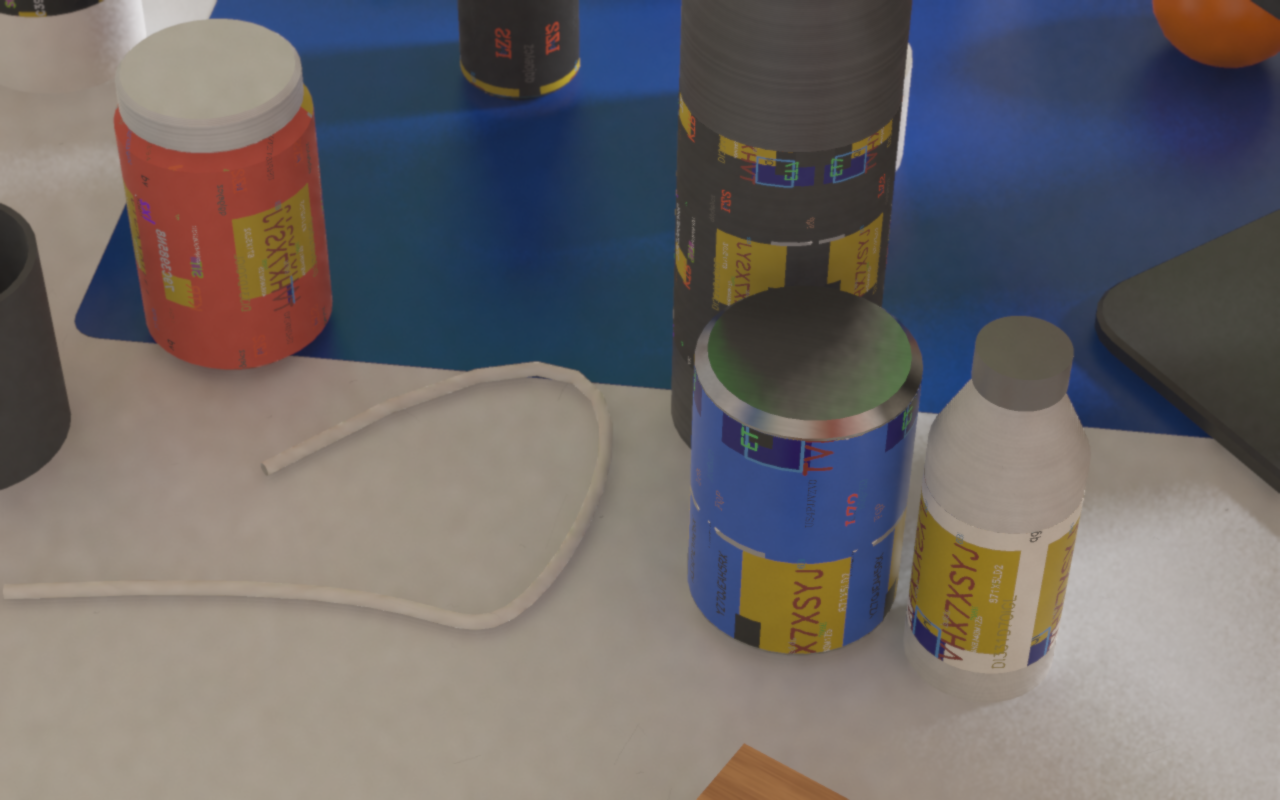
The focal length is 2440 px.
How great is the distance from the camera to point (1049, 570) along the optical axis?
0.787 metres

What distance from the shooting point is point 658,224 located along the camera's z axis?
1013mm

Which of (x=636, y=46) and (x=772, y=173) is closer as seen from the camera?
(x=772, y=173)

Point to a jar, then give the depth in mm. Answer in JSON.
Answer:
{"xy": [223, 193], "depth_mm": 879}

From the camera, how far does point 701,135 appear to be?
0.815 m

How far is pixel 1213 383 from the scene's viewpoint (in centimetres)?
92.9

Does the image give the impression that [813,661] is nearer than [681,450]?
Yes

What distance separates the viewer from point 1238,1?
41.56 inches

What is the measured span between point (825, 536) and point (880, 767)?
7.9cm

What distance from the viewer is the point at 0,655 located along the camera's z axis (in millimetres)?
836

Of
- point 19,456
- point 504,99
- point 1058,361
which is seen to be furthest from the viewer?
point 504,99

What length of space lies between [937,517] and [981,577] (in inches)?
0.95

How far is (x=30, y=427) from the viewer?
0.888 metres

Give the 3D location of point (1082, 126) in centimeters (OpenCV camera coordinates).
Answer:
(19.3, -11.9, 106.6)

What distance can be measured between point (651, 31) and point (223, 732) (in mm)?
437

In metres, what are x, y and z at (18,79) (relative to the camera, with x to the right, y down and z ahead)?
(-0.273, -0.141, 1.074)

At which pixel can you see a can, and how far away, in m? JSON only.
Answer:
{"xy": [800, 467], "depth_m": 0.774}

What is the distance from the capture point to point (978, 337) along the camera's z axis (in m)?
0.754

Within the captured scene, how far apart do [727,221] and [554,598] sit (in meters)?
0.146
